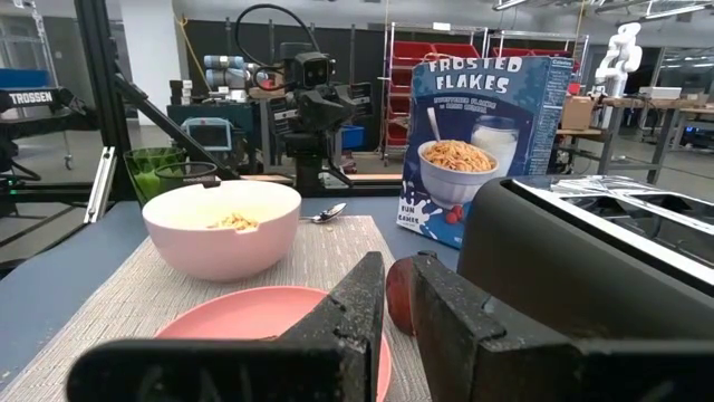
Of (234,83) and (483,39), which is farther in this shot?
(483,39)

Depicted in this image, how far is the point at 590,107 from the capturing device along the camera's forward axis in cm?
305.3

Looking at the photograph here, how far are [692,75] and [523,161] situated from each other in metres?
5.745

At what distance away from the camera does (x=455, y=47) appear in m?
4.235

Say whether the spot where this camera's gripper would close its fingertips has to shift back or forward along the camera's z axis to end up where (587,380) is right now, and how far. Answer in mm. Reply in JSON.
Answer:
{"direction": "back", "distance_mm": 74}

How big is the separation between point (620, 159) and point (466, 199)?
381.3cm

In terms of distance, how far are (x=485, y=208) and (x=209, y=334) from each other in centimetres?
26.5

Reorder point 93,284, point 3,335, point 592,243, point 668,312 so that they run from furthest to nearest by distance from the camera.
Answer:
point 93,284 > point 3,335 > point 592,243 > point 668,312

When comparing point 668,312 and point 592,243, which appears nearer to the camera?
point 668,312

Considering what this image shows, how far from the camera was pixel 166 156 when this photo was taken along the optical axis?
1.995ft

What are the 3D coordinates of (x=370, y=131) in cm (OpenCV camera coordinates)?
(14.7, -84.6, 420.0)

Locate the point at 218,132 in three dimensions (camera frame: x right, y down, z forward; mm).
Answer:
(-1055, -539, 2703)

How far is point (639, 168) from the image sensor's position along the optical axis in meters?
3.329

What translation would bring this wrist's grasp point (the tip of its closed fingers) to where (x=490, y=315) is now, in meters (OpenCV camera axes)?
(0.014, 0.002, -0.044)

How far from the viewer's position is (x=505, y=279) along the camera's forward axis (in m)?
0.187

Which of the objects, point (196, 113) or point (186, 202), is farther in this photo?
point (196, 113)

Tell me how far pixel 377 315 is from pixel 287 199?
43.0 cm

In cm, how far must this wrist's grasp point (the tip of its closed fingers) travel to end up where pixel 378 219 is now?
53.0

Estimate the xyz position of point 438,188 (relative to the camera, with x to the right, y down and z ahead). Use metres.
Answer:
(0.119, -0.023, 0.530)

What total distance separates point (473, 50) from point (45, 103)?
14.285ft

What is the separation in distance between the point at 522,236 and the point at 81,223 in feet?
2.279

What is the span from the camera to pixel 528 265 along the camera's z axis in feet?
0.559

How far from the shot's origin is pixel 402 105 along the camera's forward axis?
4.182m

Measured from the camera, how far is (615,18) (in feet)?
14.548

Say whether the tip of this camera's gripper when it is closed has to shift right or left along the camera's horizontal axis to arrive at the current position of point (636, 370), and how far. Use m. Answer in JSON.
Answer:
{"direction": "right", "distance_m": 0.016}

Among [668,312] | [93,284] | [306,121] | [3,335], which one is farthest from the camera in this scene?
[306,121]

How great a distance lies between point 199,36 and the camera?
416.0 cm
